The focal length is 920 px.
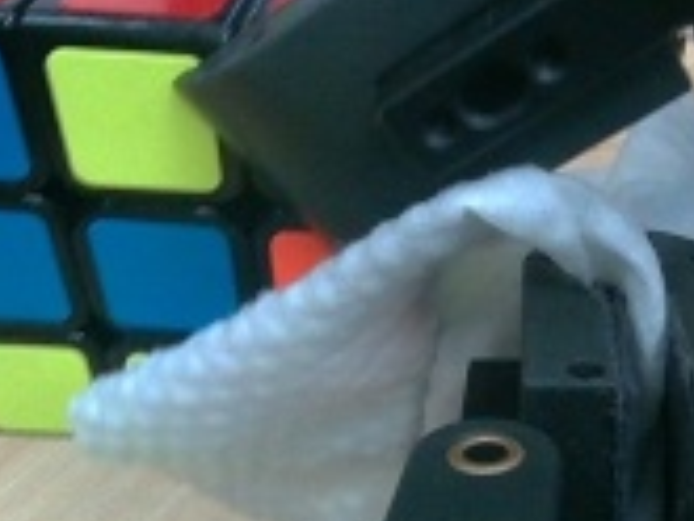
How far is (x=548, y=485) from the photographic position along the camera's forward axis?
0.250ft

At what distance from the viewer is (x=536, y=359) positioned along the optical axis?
9.1cm

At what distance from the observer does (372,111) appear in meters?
0.07

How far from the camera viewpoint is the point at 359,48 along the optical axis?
0.210ft

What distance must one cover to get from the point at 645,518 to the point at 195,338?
0.176 feet

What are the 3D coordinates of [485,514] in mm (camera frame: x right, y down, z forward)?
(11, 21, 74)

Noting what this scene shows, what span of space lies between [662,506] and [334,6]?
6.5cm

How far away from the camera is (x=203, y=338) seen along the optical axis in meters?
0.10

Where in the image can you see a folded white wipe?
(338, 380)

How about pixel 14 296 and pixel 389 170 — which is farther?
pixel 14 296

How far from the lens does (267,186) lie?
3.13 inches

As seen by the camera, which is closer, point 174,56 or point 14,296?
point 174,56

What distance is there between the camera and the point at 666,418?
0.10 meters

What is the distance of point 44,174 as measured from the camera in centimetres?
8.2

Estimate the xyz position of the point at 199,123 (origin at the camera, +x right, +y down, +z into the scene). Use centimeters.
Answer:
(-1.1, -1.1, 7.7)

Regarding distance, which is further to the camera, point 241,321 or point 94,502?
point 94,502

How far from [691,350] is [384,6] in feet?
0.16

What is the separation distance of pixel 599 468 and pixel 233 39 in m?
0.05
